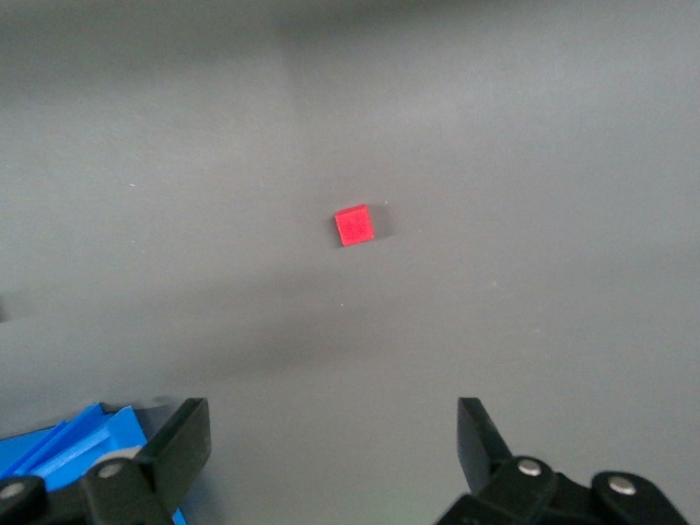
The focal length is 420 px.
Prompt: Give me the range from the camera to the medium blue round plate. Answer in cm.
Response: No medium blue round plate in this image

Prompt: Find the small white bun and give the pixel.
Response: Not in this picture

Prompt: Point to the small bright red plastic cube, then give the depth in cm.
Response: 352,224, 49 cm

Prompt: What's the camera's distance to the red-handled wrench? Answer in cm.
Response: Not in this picture

